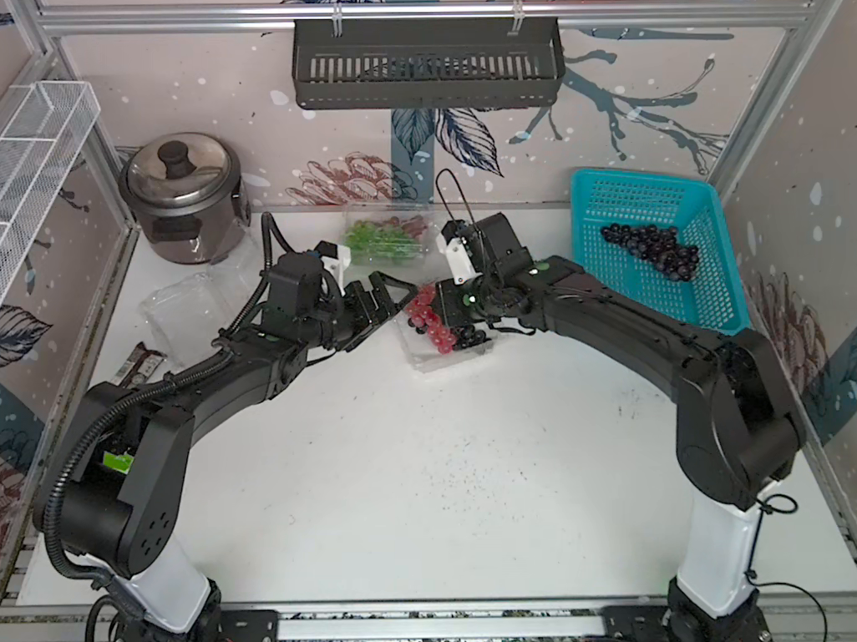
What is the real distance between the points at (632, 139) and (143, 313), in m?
0.96
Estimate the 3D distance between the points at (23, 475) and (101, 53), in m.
0.69
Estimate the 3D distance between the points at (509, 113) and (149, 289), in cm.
73.8
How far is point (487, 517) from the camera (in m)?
0.85
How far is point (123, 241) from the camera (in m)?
1.26
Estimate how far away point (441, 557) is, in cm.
82.4
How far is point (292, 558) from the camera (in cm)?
83.7
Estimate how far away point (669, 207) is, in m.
1.17
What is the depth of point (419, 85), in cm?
106.2
